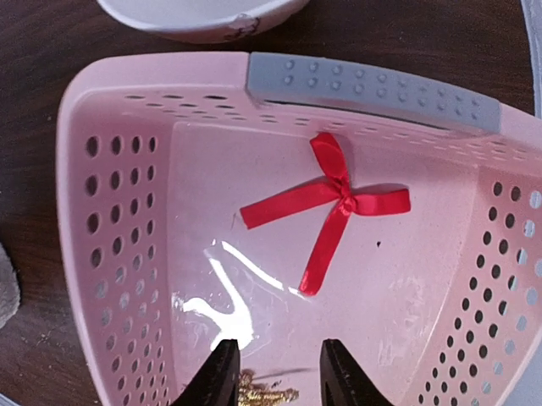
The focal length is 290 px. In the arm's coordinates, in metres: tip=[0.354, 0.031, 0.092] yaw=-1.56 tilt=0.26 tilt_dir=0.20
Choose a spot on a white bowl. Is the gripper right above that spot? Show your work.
White bowl: at (178, 21)
Going straight down, the gripper lands at: (285, 272)
Error right in the picture ≈ -0.037 m
Error up in the picture ≈ 0.123 m
Picture right, in the arm's axes = (cos(yaw), sin(yaw)) = (cos(-1.56), sin(-1.56)) = (0.011, -1.000)
Picture up, in the arm's axes = (-sin(yaw), cos(yaw)) = (1.000, 0.011)
Move = error right × picture right + error up × picture up = -0.037 × (0.011, -1.000) + 0.123 × (1.000, 0.011) = (0.123, 0.038) m
Target = tip + move = (0.354, 0.031) + (0.123, 0.038) = (0.477, 0.069) m
Length of the move = √(0.123² + 0.038²) = 0.129 m
Lined up (within 0.02 m)? 0.129 ≥ 0.02, so no
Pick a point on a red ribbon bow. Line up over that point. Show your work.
Red ribbon bow: at (307, 196)
Going straight down, the gripper lands at: (285, 272)
Error right in the picture ≈ 0.013 m
Error up in the picture ≈ 0.046 m
Picture right, in the arm's axes = (cos(yaw), sin(yaw)) = (cos(-1.56), sin(-1.56)) = (0.011, -1.000)
Picture up, in the arm's axes = (-sin(yaw), cos(yaw)) = (1.000, 0.011)
Move = error right × picture right + error up × picture up = 0.013 × (0.011, -1.000) + 0.046 × (1.000, 0.011) = (0.046, -0.012) m
Target = tip + move = (0.354, 0.031) + (0.046, -0.012) = (0.400, 0.019) m
Length of the move = √(0.046² + (-0.012)²) = 0.048 m
Lined up before moving (within 0.02 m)? 0.048 ≥ 0.02, so no
